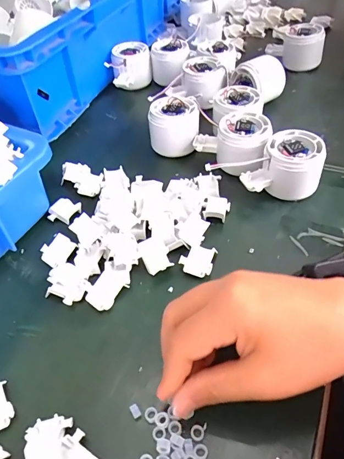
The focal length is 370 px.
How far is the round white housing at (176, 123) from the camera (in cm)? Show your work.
Opposite edges: (173, 95), (173, 158)
Real span: about 7.4 cm
Apparent span = 158 - 95 = 63 px
Distance from the camera = focal length * real span / apparent span = 370 * 7.4 / 63 = 43.5 cm
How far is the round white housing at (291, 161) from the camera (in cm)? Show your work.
Opposite edges: (295, 129), (295, 201)
Real span: about 7.3 cm
Apparent span = 201 - 129 = 72 px
Distance from the camera = focal length * real span / apparent span = 370 * 7.3 / 72 = 37.5 cm
